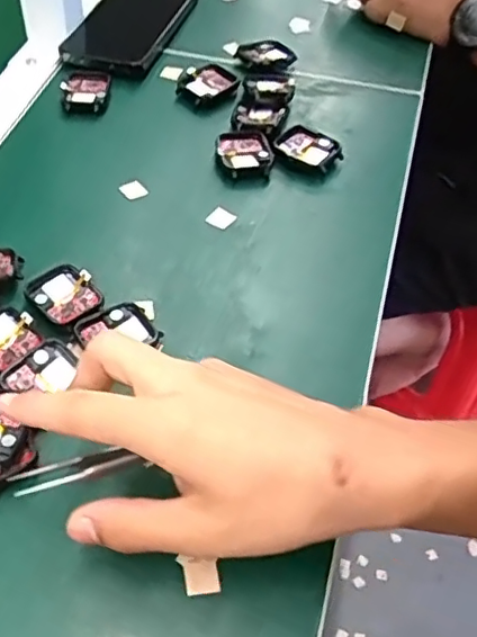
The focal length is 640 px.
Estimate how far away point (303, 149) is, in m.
0.471
